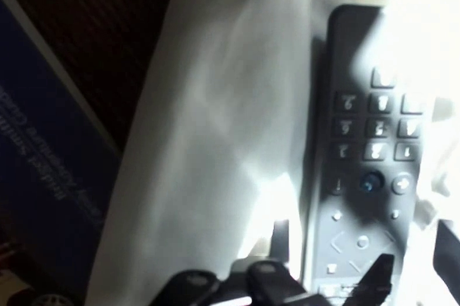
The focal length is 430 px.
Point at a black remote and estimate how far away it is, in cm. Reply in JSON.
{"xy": [372, 116], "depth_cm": 16.6}
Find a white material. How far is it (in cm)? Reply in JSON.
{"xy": [208, 180], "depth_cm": 15.4}
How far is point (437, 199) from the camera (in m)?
0.193
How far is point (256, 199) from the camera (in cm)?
16.6
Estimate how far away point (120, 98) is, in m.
0.179
